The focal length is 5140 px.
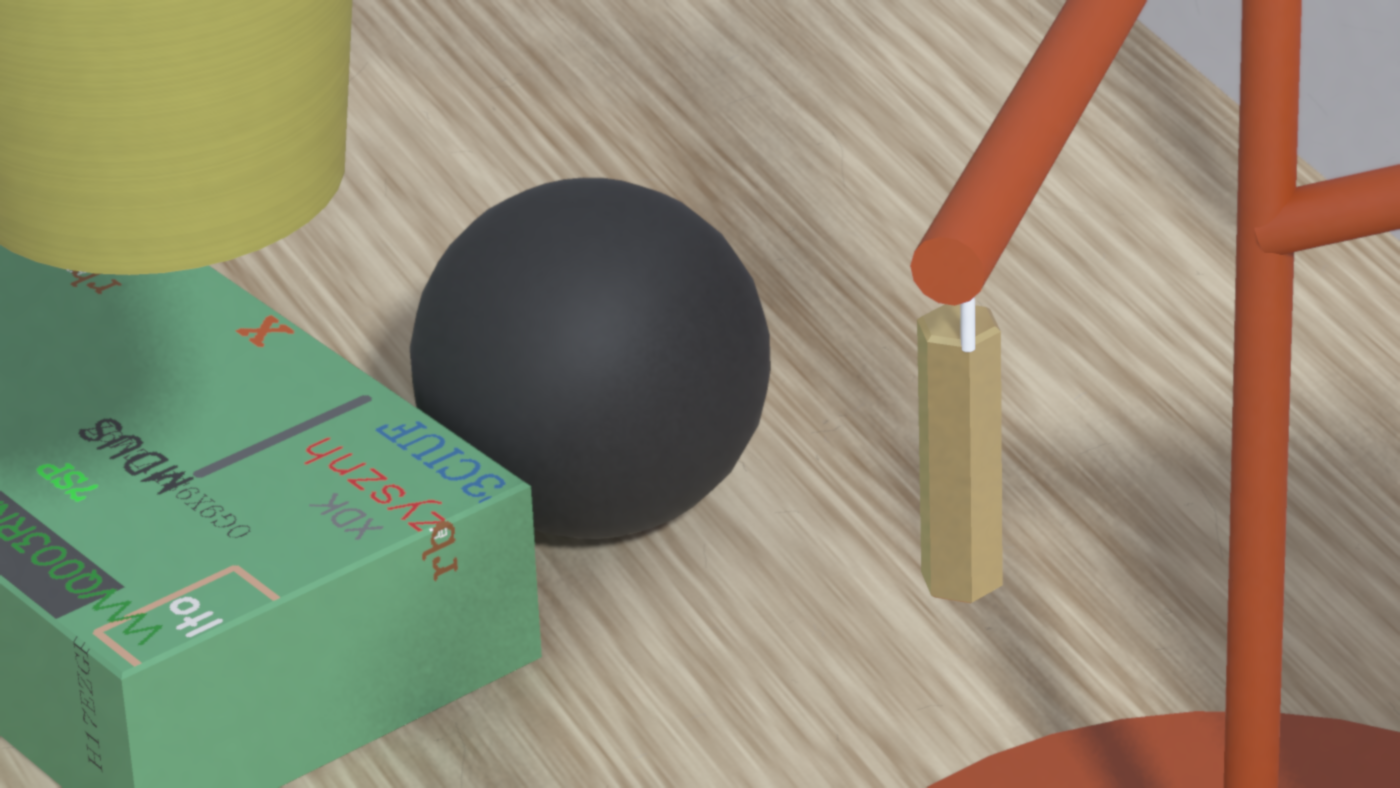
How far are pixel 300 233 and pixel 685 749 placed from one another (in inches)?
7.74

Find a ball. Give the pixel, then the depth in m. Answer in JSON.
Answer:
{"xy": [595, 352], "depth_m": 0.917}

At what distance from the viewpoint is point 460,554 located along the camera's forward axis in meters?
0.903

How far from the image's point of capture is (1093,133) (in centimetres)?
107.8

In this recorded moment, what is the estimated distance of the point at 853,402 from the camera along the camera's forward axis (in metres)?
0.996

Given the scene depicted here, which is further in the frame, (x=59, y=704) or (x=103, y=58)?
(x=59, y=704)

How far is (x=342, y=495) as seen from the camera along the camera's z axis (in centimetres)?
90.6

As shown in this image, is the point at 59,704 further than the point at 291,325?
No

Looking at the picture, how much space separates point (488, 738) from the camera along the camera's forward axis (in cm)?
90.9

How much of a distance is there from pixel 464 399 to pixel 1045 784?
13.3 cm

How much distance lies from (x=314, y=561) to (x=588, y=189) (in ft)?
0.309

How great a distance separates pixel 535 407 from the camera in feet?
3.017

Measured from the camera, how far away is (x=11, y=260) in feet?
3.204

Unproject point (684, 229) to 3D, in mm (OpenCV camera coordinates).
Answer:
(-3, -30, 934)

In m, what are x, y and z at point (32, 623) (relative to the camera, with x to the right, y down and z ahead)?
(-0.115, 0.039, 0.884)

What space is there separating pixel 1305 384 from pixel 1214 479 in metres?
0.038

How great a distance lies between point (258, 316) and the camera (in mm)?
957

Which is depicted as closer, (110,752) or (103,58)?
(103,58)
